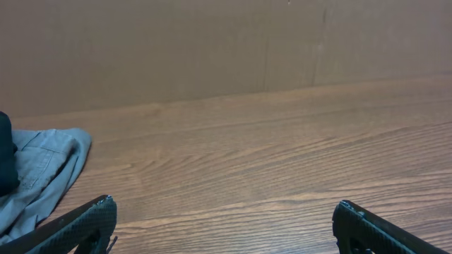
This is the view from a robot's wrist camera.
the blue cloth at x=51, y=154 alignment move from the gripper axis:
left 26 centimetres, down 11 centimetres
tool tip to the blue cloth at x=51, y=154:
36 centimetres
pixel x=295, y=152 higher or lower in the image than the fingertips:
higher
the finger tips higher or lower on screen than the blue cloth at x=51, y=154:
lower
